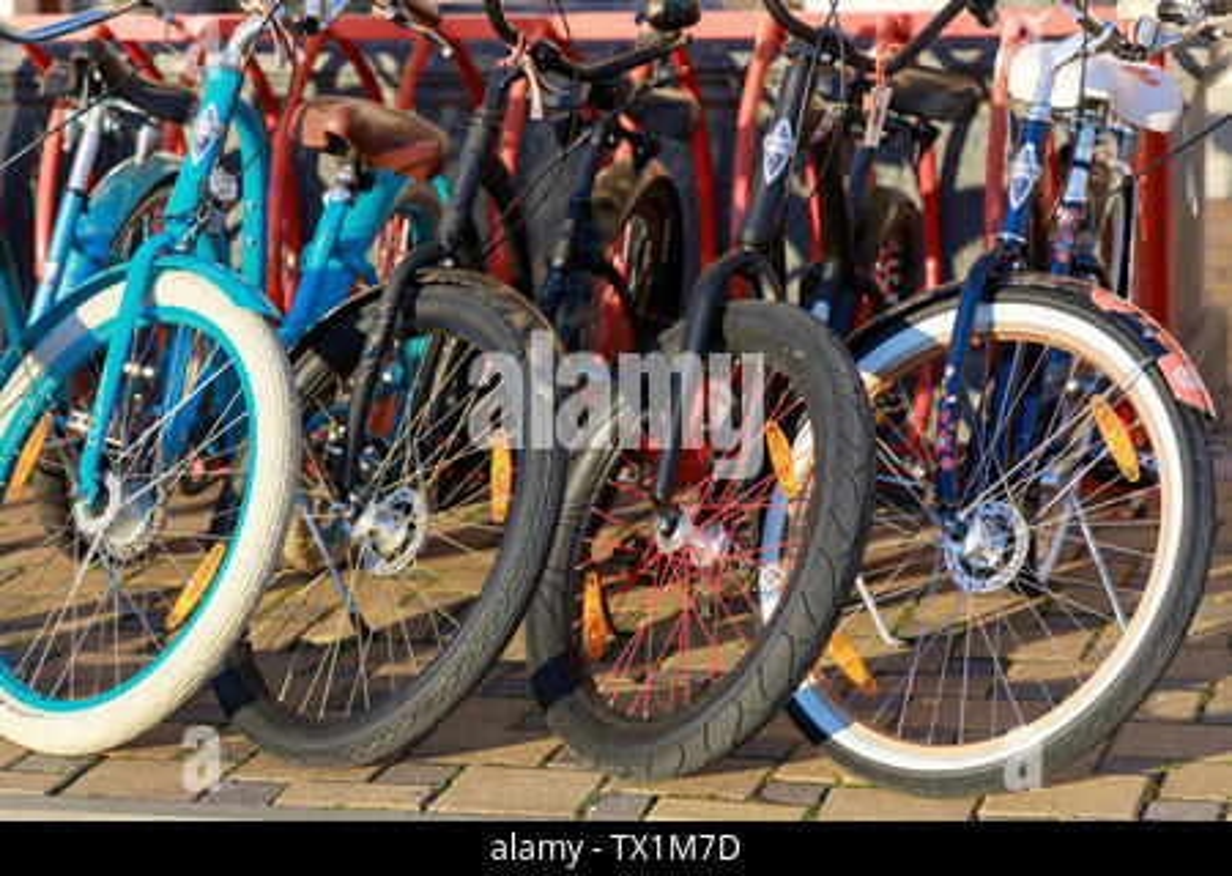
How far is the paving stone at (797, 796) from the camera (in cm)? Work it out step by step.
Endpoints: (760, 791), (824, 796)
Real span ≈ 10.8 cm
Span in the image = √((824 − 760)² + (796 − 791)²) = 64 px
Focal length ≈ 2040 px
Depth = focal length × real span ÷ span in the image = 2040 × 10.8 ÷ 64 = 344.2 cm
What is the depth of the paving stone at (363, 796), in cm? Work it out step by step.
Endpoints: (284, 793), (426, 797)
Real span ≈ 24.3 cm
Span in the image = √((426 − 284)² + (797 − 793)²) = 142 px
Depth = focal length × real span ÷ span in the image = 2040 × 24.3 ÷ 142 = 349.1 cm
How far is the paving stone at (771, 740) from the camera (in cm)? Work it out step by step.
Endpoints: (736, 760), (784, 717)
Real span ≈ 11.6 cm
Span in the image = √((784 − 736)² + (760 − 717)²) = 64 px
Depth = focal length × real span ÷ span in the image = 2040 × 11.6 ÷ 64 = 369.8 cm
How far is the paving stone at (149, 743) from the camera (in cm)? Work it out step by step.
Endpoints: (107, 757), (189, 726)
Real span ≈ 16.3 cm
Span in the image = √((189 − 107)² + (757 − 726)²) = 88 px
Depth = focal length × real span ÷ span in the image = 2040 × 16.3 ÷ 88 = 377.9 cm
